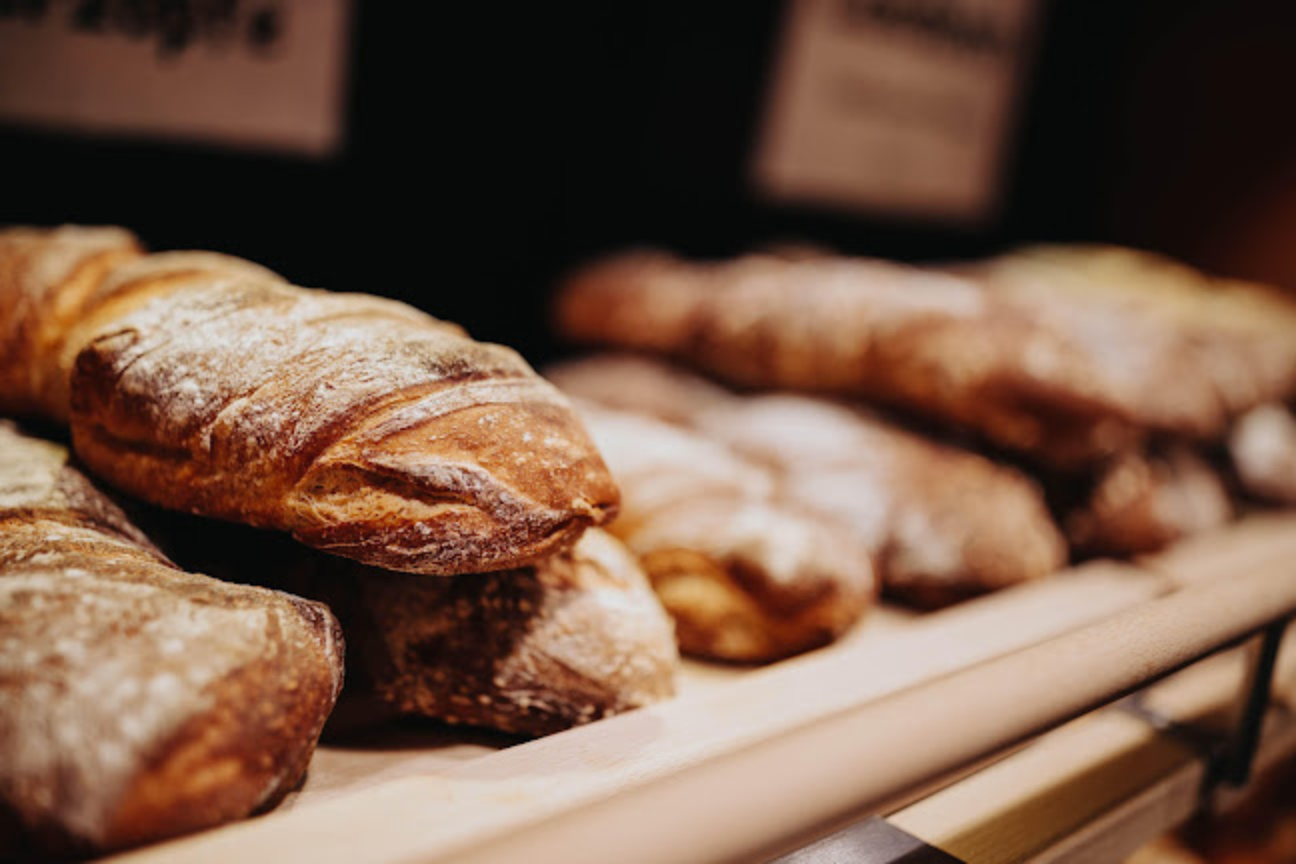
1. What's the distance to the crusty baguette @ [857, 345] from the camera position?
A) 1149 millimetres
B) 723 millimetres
B)
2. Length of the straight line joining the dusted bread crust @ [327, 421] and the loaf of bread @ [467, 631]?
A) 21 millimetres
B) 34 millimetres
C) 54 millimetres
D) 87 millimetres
D)
